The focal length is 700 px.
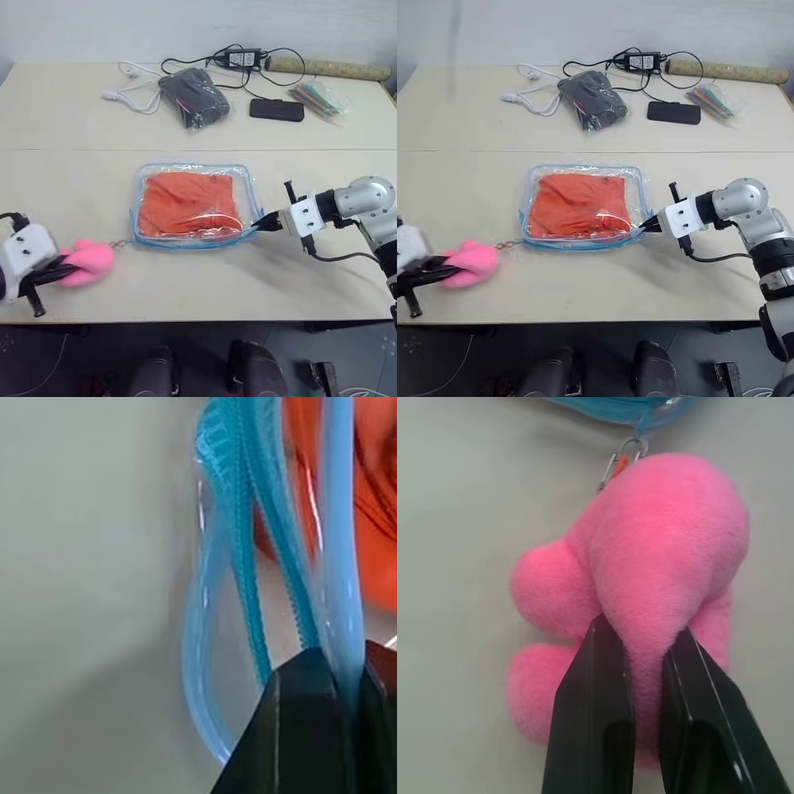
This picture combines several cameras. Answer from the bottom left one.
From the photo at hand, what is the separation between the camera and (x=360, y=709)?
0.078 metres

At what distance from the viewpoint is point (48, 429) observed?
0.129 m

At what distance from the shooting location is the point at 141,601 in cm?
12.7

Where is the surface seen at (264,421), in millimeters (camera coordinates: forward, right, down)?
(101, 10, -25)

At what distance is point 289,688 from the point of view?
0.246 ft

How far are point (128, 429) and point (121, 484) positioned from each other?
0.012 meters

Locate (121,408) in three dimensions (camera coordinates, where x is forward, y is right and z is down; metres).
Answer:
(0.135, -0.014, -0.035)

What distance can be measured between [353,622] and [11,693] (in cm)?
5.8

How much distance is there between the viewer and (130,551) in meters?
0.128

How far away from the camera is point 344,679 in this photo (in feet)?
0.269

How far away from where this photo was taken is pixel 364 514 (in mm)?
133

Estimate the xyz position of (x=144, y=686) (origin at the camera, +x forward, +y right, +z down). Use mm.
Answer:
(122, -9, 16)

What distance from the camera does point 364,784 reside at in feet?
0.237

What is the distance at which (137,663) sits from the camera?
0.123 metres

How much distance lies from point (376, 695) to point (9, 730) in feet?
0.206
